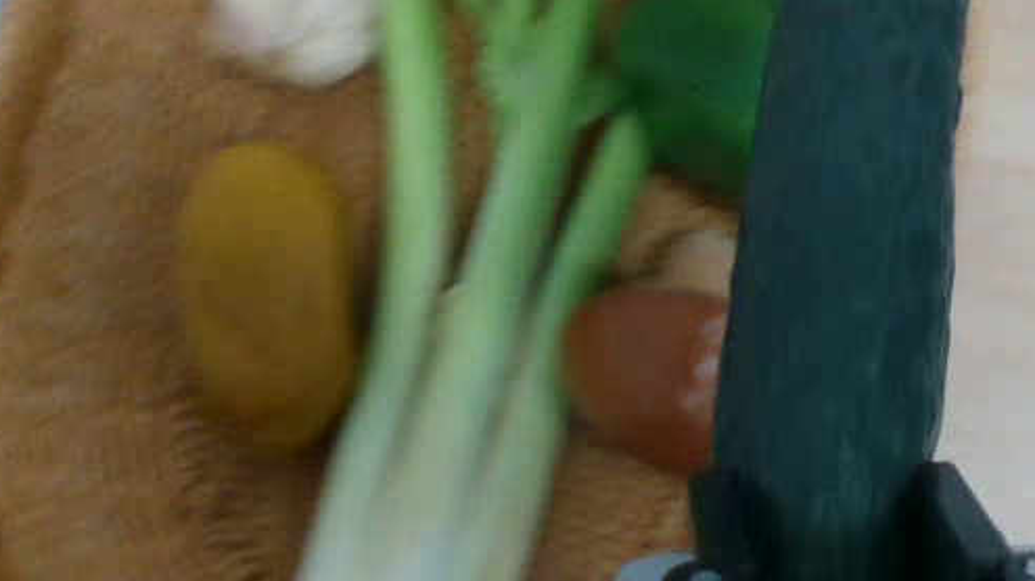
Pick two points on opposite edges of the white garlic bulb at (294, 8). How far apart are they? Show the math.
True size ≈ 4.7 cm
Opposite edges: (212, 8), (377, 8)
Size in pixels = 377 − 212 = 165 px
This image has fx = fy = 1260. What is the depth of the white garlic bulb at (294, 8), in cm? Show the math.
Distance from the camera = focal length × true size / size in pixels = 1260 × 4.7 / 165 = 35.9 cm
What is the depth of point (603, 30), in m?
0.40
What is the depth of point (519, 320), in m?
0.38
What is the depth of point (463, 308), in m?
0.37
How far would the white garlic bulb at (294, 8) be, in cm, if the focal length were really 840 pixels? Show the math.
Distance from the camera = focal length × true size / size in pixels = 840 × 4.7 / 165 = 23.9 cm
